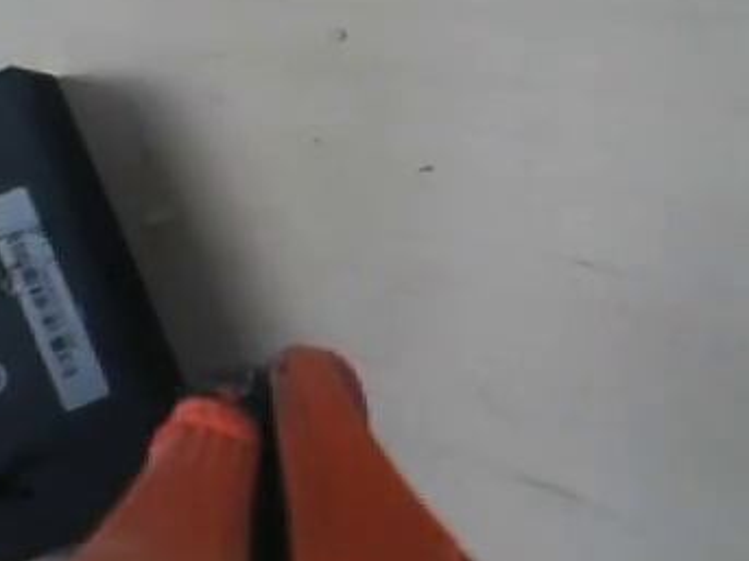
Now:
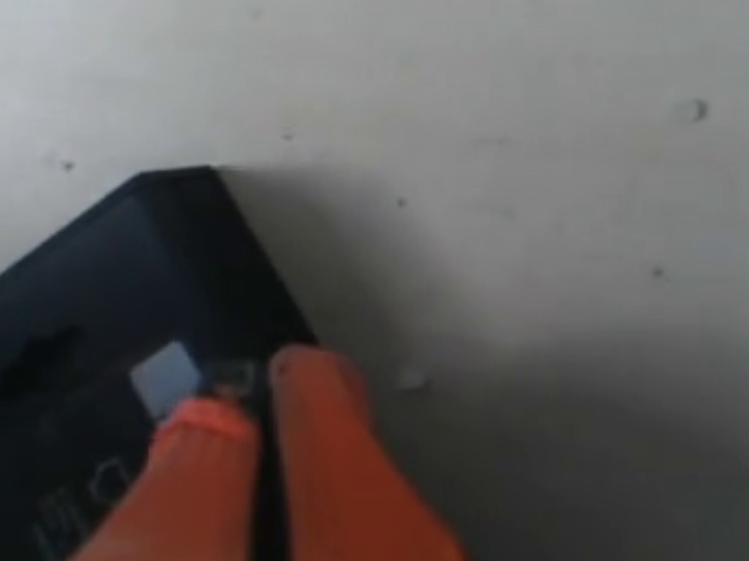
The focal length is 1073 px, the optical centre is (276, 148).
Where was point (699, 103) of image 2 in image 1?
[342, 30]
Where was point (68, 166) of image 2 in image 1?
out of view
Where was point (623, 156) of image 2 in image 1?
[297, 64]
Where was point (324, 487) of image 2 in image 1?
on the gripper
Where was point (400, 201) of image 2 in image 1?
[151, 95]
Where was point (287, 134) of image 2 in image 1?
[70, 47]
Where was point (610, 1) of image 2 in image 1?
out of view
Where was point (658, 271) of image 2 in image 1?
[317, 139]
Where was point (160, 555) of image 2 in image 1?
on the gripper
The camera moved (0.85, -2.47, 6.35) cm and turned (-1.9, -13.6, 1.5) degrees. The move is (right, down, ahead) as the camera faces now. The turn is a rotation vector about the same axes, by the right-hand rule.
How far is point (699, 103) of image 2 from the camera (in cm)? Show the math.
In image 1: (342, 30)
Lens distortion: small
Without the rotation = (342, 30) rotated by (1.9, 13.6, -1.5) degrees = (604, -18)
Disparity in y = -18 - 103 = -121 px
Pixels from centre = -18 - 148 = -166 px
Depth = (focal length * move down - pixels from centre * move ahead) / disparity = (1073 * (-2.47) - (-166) * 6.35) / (-121) = (-2650.31 - (-1054.1)) / (-121) = -1596.21 / (-121) = 13.2 cm
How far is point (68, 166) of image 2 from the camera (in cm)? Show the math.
In image 1: out of view, so can't triangulate
Depth by eye ≈ 16.8 cm
